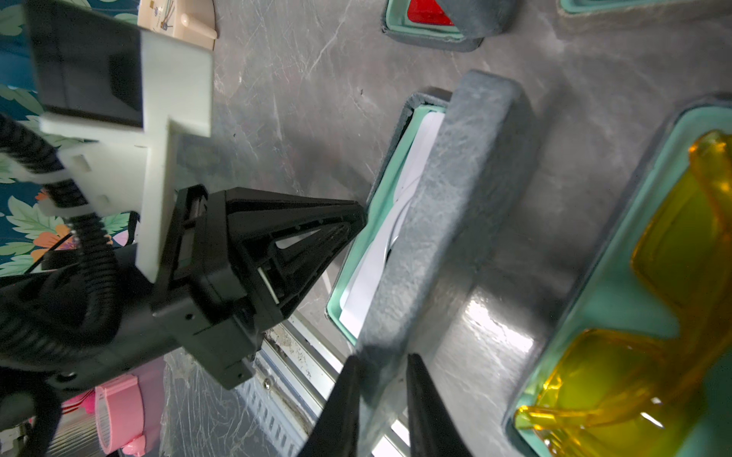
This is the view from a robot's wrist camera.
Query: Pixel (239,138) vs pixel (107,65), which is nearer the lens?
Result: pixel (107,65)
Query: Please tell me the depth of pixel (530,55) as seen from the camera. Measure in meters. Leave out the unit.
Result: 0.134
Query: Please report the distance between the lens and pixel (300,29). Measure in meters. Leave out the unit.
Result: 0.225
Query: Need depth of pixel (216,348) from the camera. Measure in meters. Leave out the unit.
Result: 0.115
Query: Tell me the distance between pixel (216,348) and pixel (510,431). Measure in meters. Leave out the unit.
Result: 0.152
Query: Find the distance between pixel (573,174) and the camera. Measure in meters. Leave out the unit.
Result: 0.126
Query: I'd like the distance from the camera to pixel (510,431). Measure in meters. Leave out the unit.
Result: 0.134
